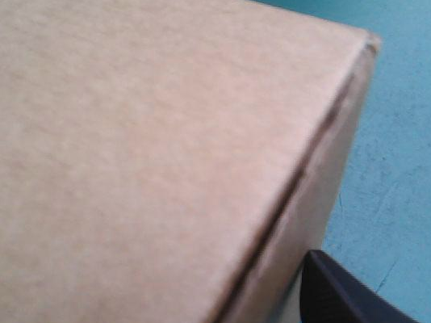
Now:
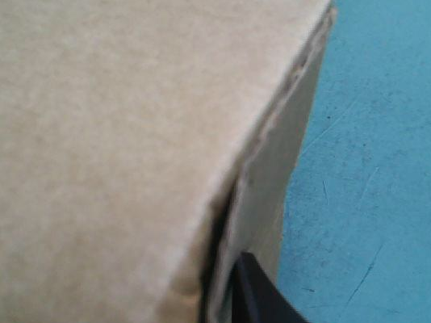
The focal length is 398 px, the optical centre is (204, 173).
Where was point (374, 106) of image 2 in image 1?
[396, 119]
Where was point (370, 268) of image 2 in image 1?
[381, 285]
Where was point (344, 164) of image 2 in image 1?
[361, 177]
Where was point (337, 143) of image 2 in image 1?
[356, 155]
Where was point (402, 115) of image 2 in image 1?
[425, 129]
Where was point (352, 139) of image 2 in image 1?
[371, 152]
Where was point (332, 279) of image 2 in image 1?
hidden
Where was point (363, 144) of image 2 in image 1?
[383, 158]
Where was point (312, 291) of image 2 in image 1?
hidden
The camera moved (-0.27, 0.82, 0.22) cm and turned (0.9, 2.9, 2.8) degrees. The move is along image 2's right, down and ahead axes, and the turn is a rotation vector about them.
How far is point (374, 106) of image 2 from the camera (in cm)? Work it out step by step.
Match in image 1: (396, 119)
Lens distortion: small
Corrected for the turn = (396, 119) rotated by (-0.9, -2.9, -2.8) degrees = (369, 118)
Disparity in y = 118 - 106 = 12 px
Pixels from centre = 118 - 173 = -55 px
Depth = (focal length * move down - pixels from centre * move ahead) / disparity = (398 * 0.82 - (-55) * 0.22) / 12 = (326.36 - (-12.1)) / 12 = 338.46 / 12 = 28.2 cm
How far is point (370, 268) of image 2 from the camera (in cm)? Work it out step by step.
Match in image 1: (381, 285)
Lens distortion: small
Corrected for the turn = (381, 285) rotated by (-0.9, -2.9, -2.8) degrees = (363, 281)
Disparity in y = 281 - 268 = 13 px
Pixels from centre = 281 - 173 = 108 px
Depth = (focal length * move down - pixels from centre * move ahead) / disparity = (398 * 0.82 - 108 * 0.22) / 13 = (326.36 - 23.76) / 13 = 302.6 / 13 = 23.3 cm
